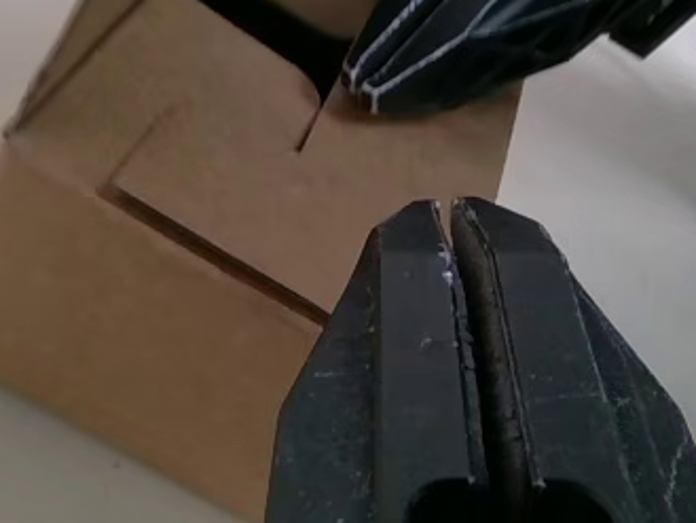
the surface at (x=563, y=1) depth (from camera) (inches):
5.1
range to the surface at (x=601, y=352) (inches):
2.7
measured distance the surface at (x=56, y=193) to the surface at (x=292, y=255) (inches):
1.3
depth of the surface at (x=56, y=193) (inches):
4.4
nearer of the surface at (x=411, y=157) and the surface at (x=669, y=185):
surface at (x=411, y=157)
